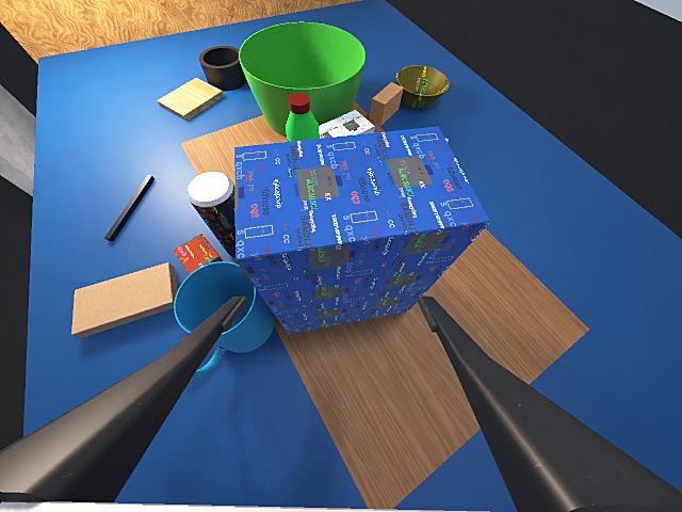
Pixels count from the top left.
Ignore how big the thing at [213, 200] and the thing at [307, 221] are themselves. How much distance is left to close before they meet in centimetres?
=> 5.1 cm
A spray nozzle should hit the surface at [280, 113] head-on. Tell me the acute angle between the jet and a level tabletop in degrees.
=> 11°
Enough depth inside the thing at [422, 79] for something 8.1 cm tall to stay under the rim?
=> No
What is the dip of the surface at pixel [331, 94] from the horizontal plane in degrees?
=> 83°
